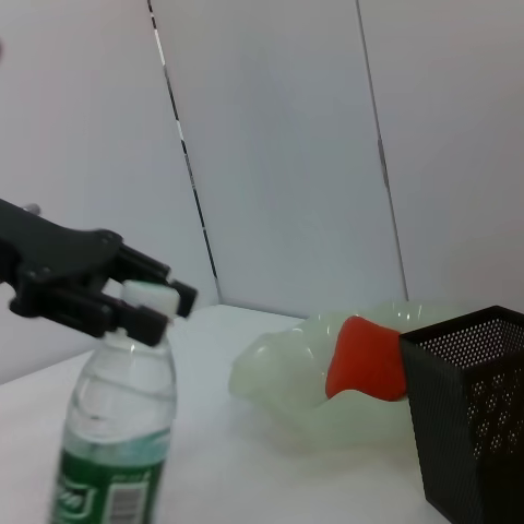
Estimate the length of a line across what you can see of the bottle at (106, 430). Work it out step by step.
True span: about 5.8 cm
Opposite edges: (65, 423), (169, 441)
Span in pixels = sqrt((169 - 65)^2 + (441 - 423)^2) = 106 px
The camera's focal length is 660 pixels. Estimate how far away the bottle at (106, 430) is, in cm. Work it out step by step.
Depth = focal length * true span / span in pixels = 660 * 5.8 / 106 = 36.1 cm
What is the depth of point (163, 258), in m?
0.948
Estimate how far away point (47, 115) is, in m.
0.837
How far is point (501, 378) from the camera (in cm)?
34.2
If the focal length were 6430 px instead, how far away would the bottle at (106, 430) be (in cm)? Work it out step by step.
Depth = focal length * true span / span in pixels = 6430 * 5.8 / 106 = 351.8 cm
